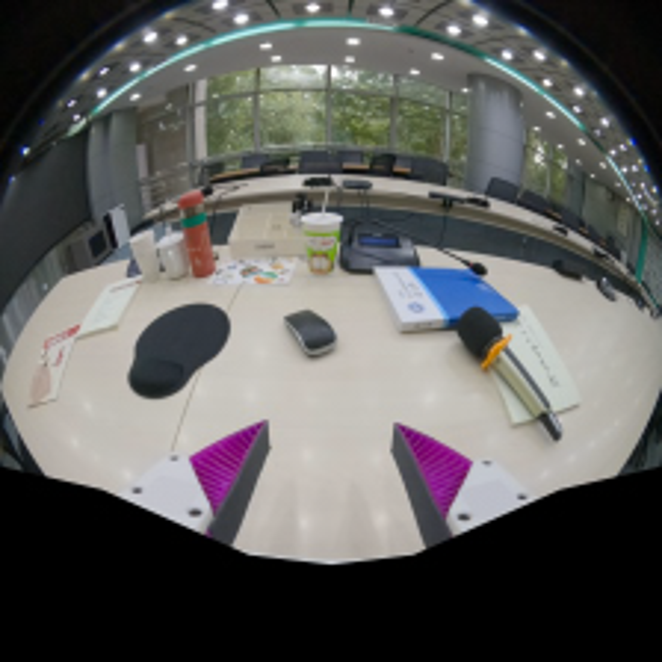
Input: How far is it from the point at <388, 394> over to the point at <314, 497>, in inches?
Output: 6.9in
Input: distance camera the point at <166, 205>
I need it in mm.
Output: 1661mm
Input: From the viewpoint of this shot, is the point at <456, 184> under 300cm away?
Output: Nope
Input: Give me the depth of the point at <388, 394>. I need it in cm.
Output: 34.9cm
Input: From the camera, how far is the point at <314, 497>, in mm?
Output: 238mm
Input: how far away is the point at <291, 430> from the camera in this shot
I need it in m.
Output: 0.305m
